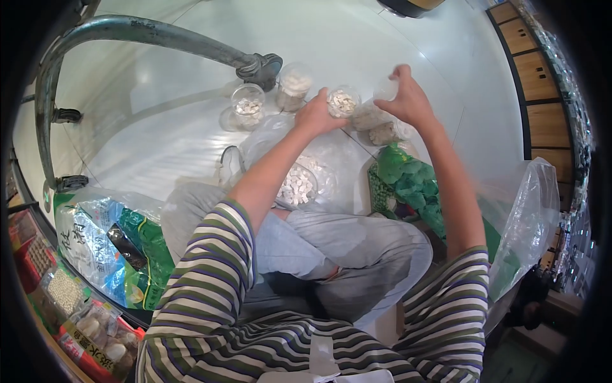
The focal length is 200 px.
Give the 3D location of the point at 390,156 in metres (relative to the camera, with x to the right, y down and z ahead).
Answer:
(0.236, -0.110, 0.496)

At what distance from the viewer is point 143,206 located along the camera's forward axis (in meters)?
0.411

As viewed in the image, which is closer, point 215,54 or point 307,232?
point 215,54

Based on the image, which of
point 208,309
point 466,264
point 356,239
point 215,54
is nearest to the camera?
point 208,309

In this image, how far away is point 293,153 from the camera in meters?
0.345

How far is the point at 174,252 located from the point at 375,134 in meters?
0.581

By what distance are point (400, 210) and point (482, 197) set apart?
0.755 ft

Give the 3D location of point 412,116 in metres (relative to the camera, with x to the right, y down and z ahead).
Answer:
(0.190, -0.141, 0.287)

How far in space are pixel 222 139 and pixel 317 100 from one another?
10.76 inches

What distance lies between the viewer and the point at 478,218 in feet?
0.707

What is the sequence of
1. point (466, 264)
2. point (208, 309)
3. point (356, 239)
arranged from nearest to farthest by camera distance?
point (208, 309) → point (466, 264) → point (356, 239)

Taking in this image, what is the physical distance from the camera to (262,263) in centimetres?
36.6

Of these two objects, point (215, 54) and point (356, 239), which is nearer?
point (215, 54)

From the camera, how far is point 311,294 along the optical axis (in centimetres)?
46.5

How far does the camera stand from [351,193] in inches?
22.21

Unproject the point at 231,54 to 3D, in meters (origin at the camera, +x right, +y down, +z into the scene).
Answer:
(-0.134, -0.258, 0.271)

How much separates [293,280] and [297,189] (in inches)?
9.78

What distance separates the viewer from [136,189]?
18.81 inches

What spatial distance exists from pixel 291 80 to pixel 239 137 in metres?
0.208

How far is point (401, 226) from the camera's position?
0.409m

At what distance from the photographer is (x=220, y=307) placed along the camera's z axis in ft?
0.588

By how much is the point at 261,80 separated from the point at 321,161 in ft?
0.872

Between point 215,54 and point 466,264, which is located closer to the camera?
point 466,264
